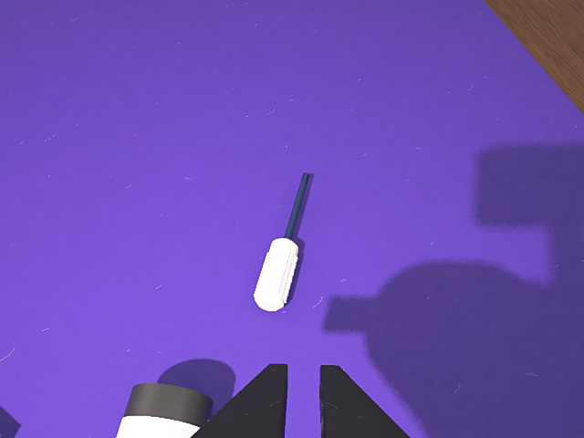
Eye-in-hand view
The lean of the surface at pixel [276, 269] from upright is 82°.
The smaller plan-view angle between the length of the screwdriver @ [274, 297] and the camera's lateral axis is 77°.
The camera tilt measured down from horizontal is 54°.
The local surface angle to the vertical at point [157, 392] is 84°.
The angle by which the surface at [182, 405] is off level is 31°.
